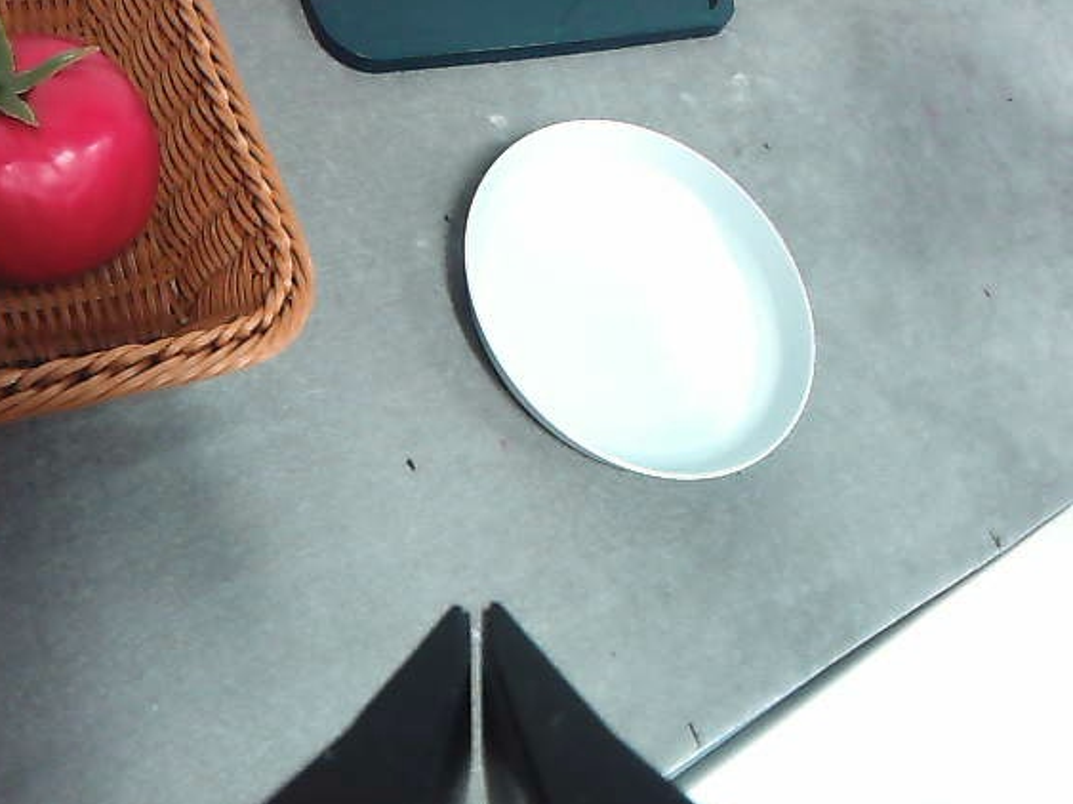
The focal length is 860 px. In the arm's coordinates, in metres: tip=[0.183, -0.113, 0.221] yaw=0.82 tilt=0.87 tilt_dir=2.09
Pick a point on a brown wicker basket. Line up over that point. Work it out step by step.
Brown wicker basket: pixel (237, 250)
Spot straight below the gripper: (289, 762)
Error right in the image ≈ -0.040 m
Error up in the image ≈ 0.163 m
Image right, in the arm's axes = (cos(yaw), sin(yaw)) = (cos(0.82), sin(0.82)) = (0.682, 0.731)
Image up, in the arm's axes = (-sin(yaw), cos(yaw)) = (-0.731, 0.682)
Move = error right · image right + error up · image up = -0.040 · (0.682, 0.731) + 0.163 · (-0.731, 0.682) = (-0.146, 0.082) m
New position = tip + move = (0.183, -0.113) + (-0.146, 0.082) = (0.037, -0.031) m
Length of the move = √((-0.146)² + 0.082²) = 0.167 m
Lined up before the move (within 0.02 m)? 0.167 ≥ 0.02, so no
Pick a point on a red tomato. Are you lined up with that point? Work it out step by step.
Red tomato: pixel (16, 153)
Spot straight below the gripper: (289, 762)
Error right in the image ≈ -0.105 m
Error up in the image ≈ 0.156 m
Image right, in the arm's axes = (cos(yaw), sin(yaw)) = (cos(0.82), sin(0.82)) = (0.682, 0.731)
Image up, in the arm's axes = (-sin(yaw), cos(yaw)) = (-0.731, 0.682)
Move = error right · image right + error up · image up = -0.105 · (0.682, 0.731) + 0.156 · (-0.731, 0.682) = (-0.186, 0.030) m
New position = tip + move = (0.183, -0.113) + (-0.186, 0.030) = (-0.003, -0.083) m
Length of the move = √((-0.186)² + 0.030²) = 0.188 m
Lined up (within 0.02 m)? 0.188 ≥ 0.02, so no
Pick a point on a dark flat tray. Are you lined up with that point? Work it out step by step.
Dark flat tray: pixel (513, 6)
Spot straight below the gripper: (289, 762)
Error right in the image ≈ 0.082 m
Error up in the image ≈ 0.374 m
Image right, in the arm's axes = (cos(yaw), sin(yaw)) = (cos(0.82), sin(0.82)) = (0.682, 0.731)
Image up, in the arm's axes = (-sin(yaw), cos(yaw)) = (-0.731, 0.682)
Move = error right · image right + error up · image up = 0.082 · (0.682, 0.731) + 0.374 · (-0.731, 0.682) = (-0.217, 0.315) m
New position = tip + move = (0.183, -0.113) + (-0.217, 0.315) = (-0.034, 0.202) m
Length of the move = √((-0.217)² + 0.315²) = 0.383 m
Lined up (within 0.02 m)? 0.383 ≥ 0.02, so no
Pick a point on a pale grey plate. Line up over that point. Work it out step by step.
Pale grey plate: pixel (637, 298)
Spot straight below the gripper: (289, 762)
Error right in the image ≈ 0.149 m
Error up in the image ≈ 0.214 m
Image right, in the arm's axes = (cos(yaw), sin(yaw)) = (cos(0.82), sin(0.82)) = (0.682, 0.731)
Image up, in the arm's axes = (-sin(yaw), cos(yaw)) = (-0.731, 0.682)
Move = error right · image right + error up · image up = 0.149 · (0.682, 0.731) + 0.214 · (-0.731, 0.682) = (-0.055, 0.255) m
New position = tip + move = (0.183, -0.113) + (-0.055, 0.255) = (0.128, 0.142) m
Length of the move = √((-0.055)² + 0.255²) = 0.261 m
Lined up before the move (within 0.02 m)? 0.261 ≥ 0.02, so no
